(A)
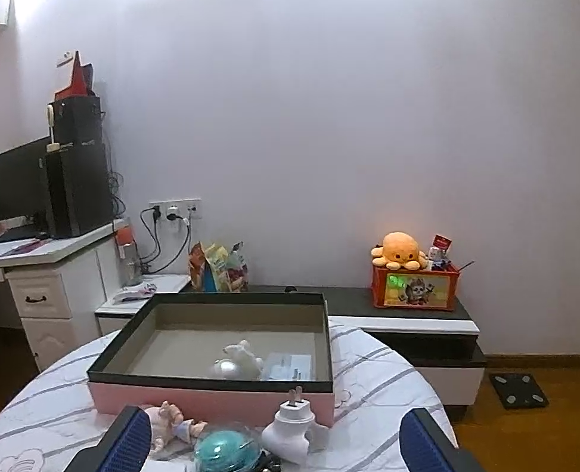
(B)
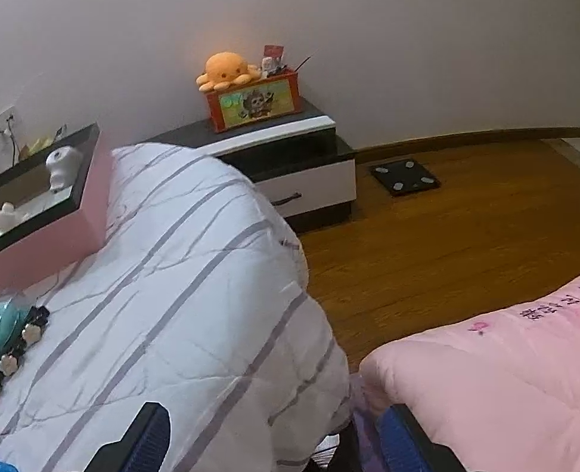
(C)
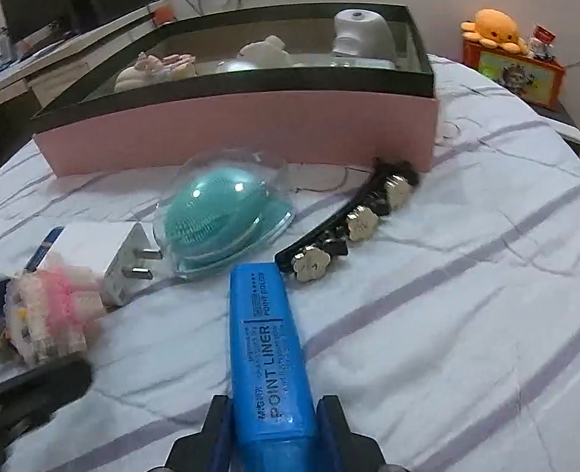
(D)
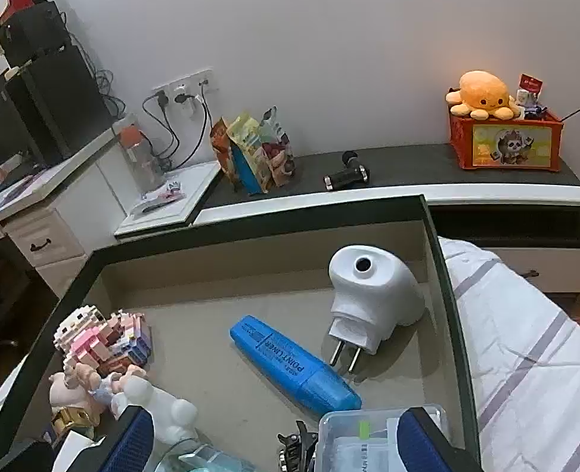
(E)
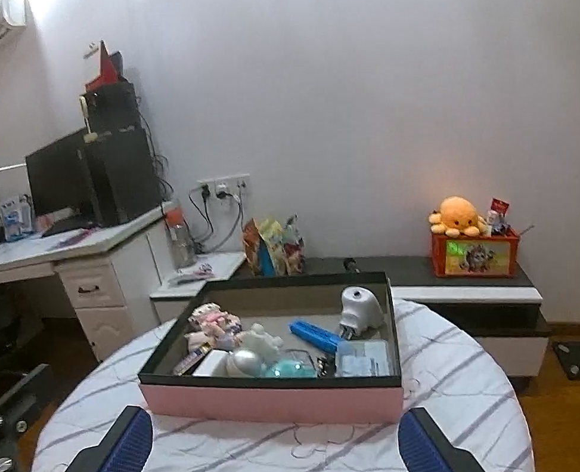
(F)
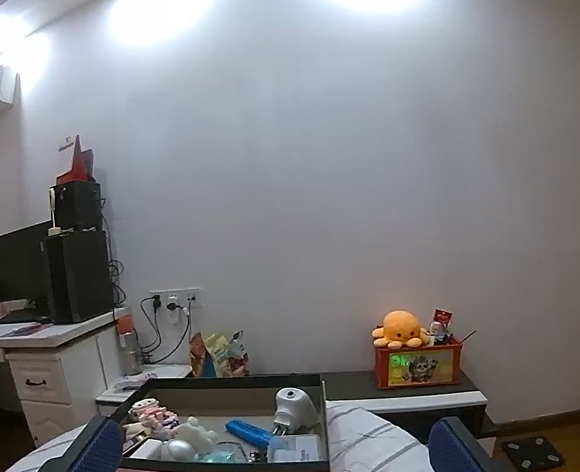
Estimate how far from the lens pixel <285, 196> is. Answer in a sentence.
Looking through the camera, pixel <285, 196> is about 152.8 centimetres away.
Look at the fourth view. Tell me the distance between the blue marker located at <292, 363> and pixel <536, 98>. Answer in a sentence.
Measured point to point, the blue marker located at <292, 363> and pixel <536, 98> are 120.0 centimetres apart.
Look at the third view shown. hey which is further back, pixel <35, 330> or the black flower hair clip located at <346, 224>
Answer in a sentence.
Ranking pixel <35, 330> and the black flower hair clip located at <346, 224> by depth, the farther comes out as the black flower hair clip located at <346, 224>.
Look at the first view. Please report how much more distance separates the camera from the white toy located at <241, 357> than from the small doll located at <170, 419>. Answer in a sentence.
Behind the small doll located at <170, 419>, at a greater camera distance, sits the white toy located at <241, 357>, by 8.1 centimetres.
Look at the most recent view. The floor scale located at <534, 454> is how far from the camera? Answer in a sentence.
Seen from the camera, the floor scale located at <534, 454> lies at a depth of 115.3 centimetres.
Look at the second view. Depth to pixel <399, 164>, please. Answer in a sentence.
Looking through the camera, pixel <399, 164> is about 170.0 centimetres away.
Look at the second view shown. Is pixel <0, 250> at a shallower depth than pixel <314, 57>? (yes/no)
Yes.
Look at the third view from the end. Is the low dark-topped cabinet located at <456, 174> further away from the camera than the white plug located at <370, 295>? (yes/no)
Yes.
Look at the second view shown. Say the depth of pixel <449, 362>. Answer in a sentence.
The camera depth at pixel <449, 362> is 33.2 centimetres.
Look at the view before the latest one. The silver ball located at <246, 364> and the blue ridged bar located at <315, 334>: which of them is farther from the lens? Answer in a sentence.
Checking the silver ball located at <246, 364> against the blue ridged bar located at <315, 334>, the farther from the camera turns out to be the blue ridged bar.
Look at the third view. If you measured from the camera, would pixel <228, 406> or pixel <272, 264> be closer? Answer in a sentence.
Between pixel <228, 406> and pixel <272, 264>, the one closer to the camera is pixel <228, 406>.
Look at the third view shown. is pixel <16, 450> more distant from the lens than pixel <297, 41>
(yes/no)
No.
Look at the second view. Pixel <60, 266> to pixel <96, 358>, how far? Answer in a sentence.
The Euclidean distance from pixel <60, 266> to pixel <96, 358> measures 13.1 centimetres.
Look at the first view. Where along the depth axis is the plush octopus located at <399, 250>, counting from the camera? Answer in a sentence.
Along the camera's viewing axis, the plush octopus located at <399, 250> is 131.9 centimetres out.
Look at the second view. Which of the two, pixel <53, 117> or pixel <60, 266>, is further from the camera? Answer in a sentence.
Between pixel <53, 117> and pixel <60, 266>, the greater distance from the camera belongs to pixel <53, 117>.
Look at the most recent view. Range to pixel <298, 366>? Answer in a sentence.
Seen from the camera, pixel <298, 366> lies at a depth of 149.9 centimetres.
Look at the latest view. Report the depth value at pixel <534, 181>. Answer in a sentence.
As far as I can tell, pixel <534, 181> is 142.1 centimetres from the camera.
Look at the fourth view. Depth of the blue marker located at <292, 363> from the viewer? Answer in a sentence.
Seen from the camera, the blue marker located at <292, 363> lies at a depth of 19.9 centimetres.
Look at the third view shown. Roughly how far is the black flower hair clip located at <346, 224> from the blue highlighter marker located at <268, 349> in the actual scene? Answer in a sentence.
Going straight from the black flower hair clip located at <346, 224> to the blue highlighter marker located at <268, 349> covers 6.8 centimetres.
